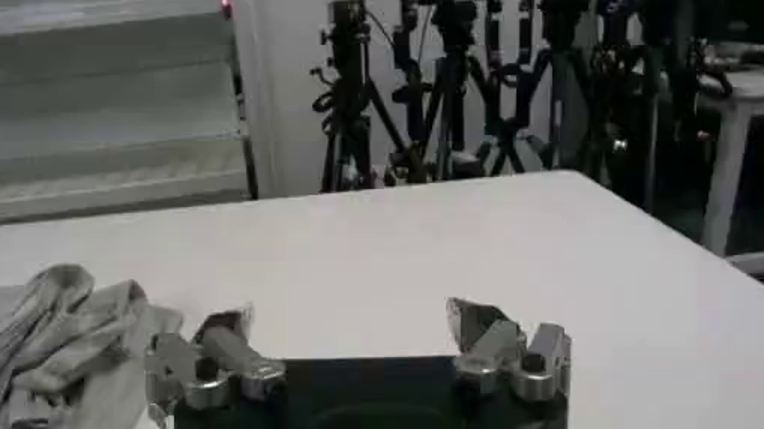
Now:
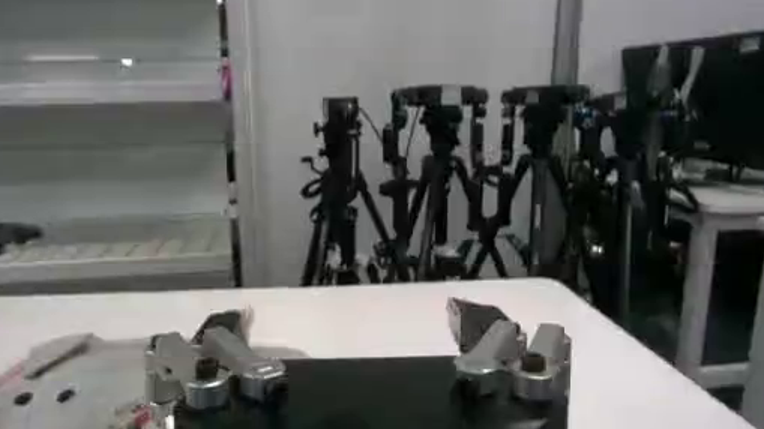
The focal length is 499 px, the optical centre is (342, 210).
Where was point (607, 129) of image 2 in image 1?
[634, 15]
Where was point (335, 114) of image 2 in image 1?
[341, 19]
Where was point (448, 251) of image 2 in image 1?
[466, 156]
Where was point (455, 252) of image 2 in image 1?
[474, 157]
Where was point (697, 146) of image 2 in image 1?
[733, 26]
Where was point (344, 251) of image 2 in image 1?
[359, 163]
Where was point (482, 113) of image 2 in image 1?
[498, 8]
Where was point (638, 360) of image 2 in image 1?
[659, 244]
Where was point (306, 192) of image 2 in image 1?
[318, 106]
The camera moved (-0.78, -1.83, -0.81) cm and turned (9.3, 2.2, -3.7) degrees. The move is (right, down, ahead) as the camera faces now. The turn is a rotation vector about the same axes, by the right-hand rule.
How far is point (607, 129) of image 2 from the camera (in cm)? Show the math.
Match in image 1: (634, 15)
Lens distortion: small
Corrected for the turn = (634, 15) rotated by (-9.3, -2.2, 3.7) degrees = (605, 124)
Shift in y = 124 - 129 = -5 px, too small to triangulate
Depth ≈ 140.9 cm
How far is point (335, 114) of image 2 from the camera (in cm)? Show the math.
Match in image 1: (341, 19)
Lens distortion: small
Corrected for the turn = (341, 19) rotated by (-9.3, -2.2, 3.7) degrees = (332, 107)
Shift in y = 107 - 114 = -7 px, too small to triangulate
Depth ≈ 110.8 cm
